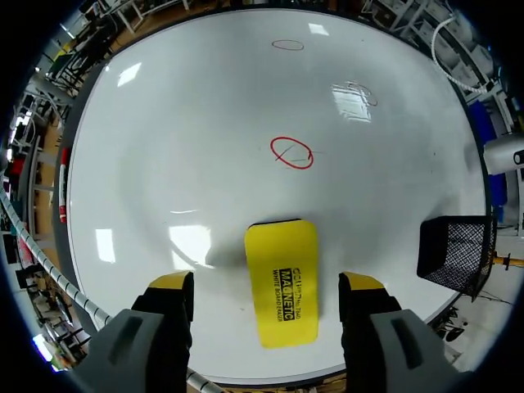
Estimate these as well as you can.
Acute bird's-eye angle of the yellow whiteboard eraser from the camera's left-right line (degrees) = 85 deg
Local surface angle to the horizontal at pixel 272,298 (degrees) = 2 deg
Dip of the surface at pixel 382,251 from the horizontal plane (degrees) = 0 deg
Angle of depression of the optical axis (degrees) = 85 deg
